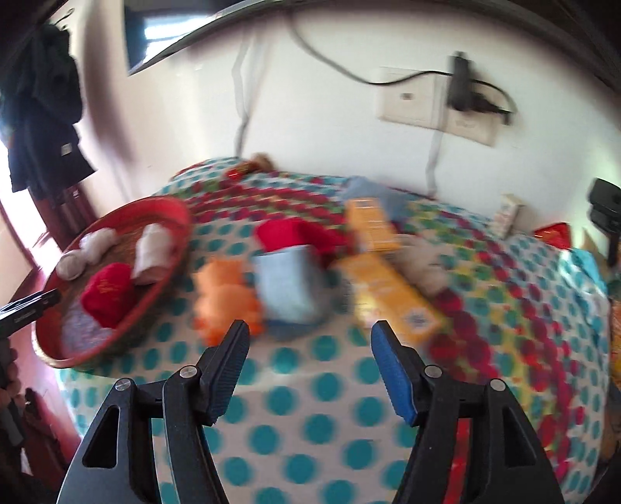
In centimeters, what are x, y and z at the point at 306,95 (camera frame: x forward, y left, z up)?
(31.8, 0.7, 27.2)

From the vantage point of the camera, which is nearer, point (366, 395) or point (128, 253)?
point (366, 395)

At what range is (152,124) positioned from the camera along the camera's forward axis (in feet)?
1.639

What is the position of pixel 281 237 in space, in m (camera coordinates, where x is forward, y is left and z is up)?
(0.234, 0.028, 0.025)

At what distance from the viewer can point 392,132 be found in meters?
0.304

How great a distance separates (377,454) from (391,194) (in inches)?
11.62

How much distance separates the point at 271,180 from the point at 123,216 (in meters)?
0.297

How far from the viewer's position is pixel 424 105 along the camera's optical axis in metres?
0.245

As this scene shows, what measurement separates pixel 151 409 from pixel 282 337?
147 mm

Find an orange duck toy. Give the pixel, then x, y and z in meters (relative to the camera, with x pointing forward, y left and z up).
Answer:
(225, 299), at (0.178, 0.066, -0.028)

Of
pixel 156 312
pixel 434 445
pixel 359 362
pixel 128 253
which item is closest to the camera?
pixel 434 445

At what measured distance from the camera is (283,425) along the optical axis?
0.143 m

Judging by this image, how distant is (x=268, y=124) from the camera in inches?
15.10

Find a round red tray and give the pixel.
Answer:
(171,271)

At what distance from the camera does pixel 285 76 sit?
11.98 inches

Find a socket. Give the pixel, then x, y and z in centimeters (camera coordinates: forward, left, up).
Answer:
(439,105), at (23.5, -17.4, 21.3)

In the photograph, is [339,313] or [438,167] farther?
[438,167]

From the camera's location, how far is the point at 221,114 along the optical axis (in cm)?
40.4

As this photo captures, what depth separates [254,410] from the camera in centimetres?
15.1

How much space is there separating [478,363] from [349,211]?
0.657 ft
